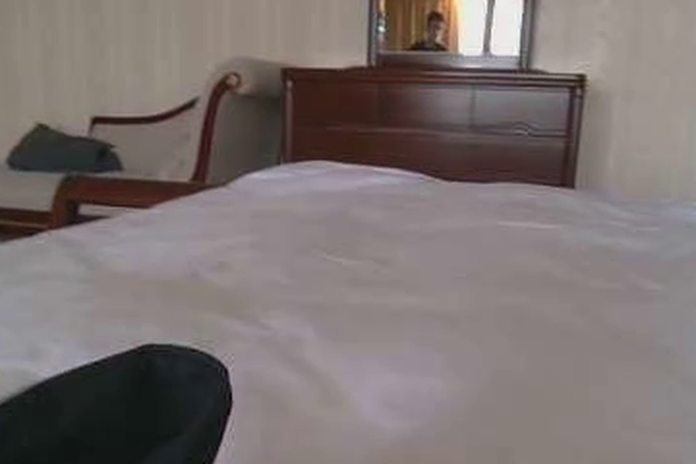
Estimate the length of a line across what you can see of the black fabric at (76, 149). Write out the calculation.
Physical span ≈ 44.0 cm
Edge pixels: (17, 146), (115, 152)
Apparent span = √((115 − 17)² + (152 − 146)²) = 98 px
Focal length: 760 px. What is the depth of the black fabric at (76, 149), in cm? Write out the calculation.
Distance = focal length × physical span ÷ apparent span = 760 × 44.0 ÷ 98 = 341.2 cm
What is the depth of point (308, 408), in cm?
38.5
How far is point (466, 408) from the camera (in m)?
0.389
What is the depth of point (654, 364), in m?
0.457
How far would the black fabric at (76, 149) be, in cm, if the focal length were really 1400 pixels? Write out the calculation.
Distance = focal length × physical span ÷ apparent span = 1400 × 44.0 ÷ 98 = 628.6 cm
